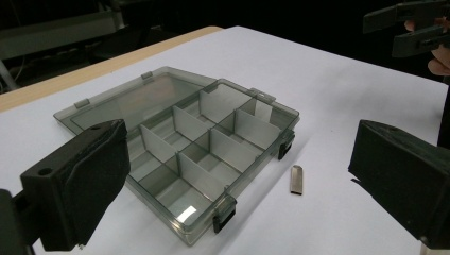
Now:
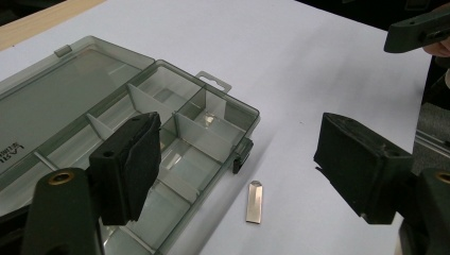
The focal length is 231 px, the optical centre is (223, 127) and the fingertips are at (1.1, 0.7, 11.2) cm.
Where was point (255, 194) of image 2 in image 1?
[297, 174]
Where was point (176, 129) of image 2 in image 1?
[234, 124]
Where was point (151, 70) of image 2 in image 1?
[212, 87]
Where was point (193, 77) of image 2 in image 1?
[247, 89]
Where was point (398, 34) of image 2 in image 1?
[400, 43]
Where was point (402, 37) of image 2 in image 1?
[403, 45]
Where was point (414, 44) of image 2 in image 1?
[412, 50]
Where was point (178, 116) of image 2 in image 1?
[238, 111]
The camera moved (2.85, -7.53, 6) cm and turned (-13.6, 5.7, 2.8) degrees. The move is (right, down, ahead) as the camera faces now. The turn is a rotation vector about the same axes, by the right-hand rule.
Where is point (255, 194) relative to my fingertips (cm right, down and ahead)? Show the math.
Same point in image 1: (297, 174)
Lens distortion: small
Corrected for the turn = (297, 174) rotated by (13.6, -5.7, -2.8) degrees = (272, 115)
Parallax in y = 115 − 194 = -79 px
Pixels from centre = 115 − 127 = -12 px
Depth = (focal length × move down − pixels from centre × move ahead) ÷ parallax = (231 × (-7.53) − (-12) × 6) ÷ (-79) = (-1739.43 − (-72)) ÷ (-79) = -1667.43 ÷ (-79) = 21.1 cm
Right of the camera = (x − centre x) × depth ÷ focal length = (255 − 223) × 21.1 ÷ 231 = 2.9 cm
Down from the camera = (y − centre y) × depth ÷ focal length = (194 − 127) × 21.1 ÷ 231 = 6.1 cm
From the fingertips = (right, down, depth) − fingertips = (2.9, 6.1, 21.1) − (1.1, 0.7, 11.2) = (1.8, 5.4, 9.9) cm
Between the fingers? no
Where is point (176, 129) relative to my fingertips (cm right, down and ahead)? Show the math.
Same point in image 1: (234, 124)
Lens distortion: small
Corrected for the turn = (234, 124) rotated by (13.6, -5.7, -2.8) degrees = (209, 68)
Parallax in y = 68 − 129 = -61 px
Pixels from centre = 68 − 127 = -59 px
Depth = (focal length × move down − pixels from centre × move ahead) ÷ parallax = (231 × (-7.53) − (-59) × 6) ÷ (-61) = (-1739.43 − (-354)) ÷ (-61) = -1385.43 ÷ (-61) = 22.7 cm
Right of the camera = (x − centre x) × depth ÷ focal length = (176 − 223) × 22.7 ÷ 231 = -4.6 cm
Down from the camera = (y − centre y) × depth ÷ focal length = (129 − 127) × 22.7 ÷ 231 = 0.2 cm
From the fingertips = (right, down, depth) − fingertips = (-4.6, 0.2, 22.7) − (1.1, 0.7, 11.2) = (-5.7, -0.5, 11.5) cm
Between the fingers? no
